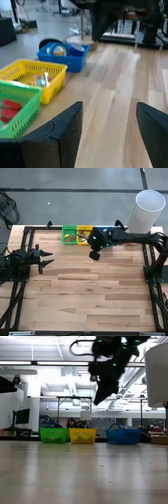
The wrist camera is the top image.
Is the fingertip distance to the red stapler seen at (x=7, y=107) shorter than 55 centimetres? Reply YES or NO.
YES.

